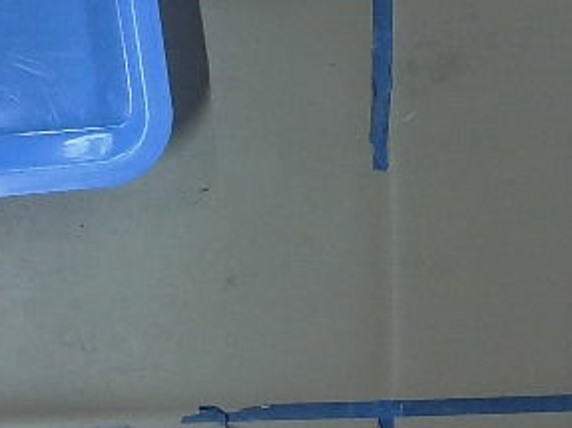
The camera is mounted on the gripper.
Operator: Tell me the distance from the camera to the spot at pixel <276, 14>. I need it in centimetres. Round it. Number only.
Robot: 45
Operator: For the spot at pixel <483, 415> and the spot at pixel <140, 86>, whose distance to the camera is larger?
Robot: spot at pixel <483, 415>
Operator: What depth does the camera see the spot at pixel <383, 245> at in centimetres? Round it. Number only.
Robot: 49
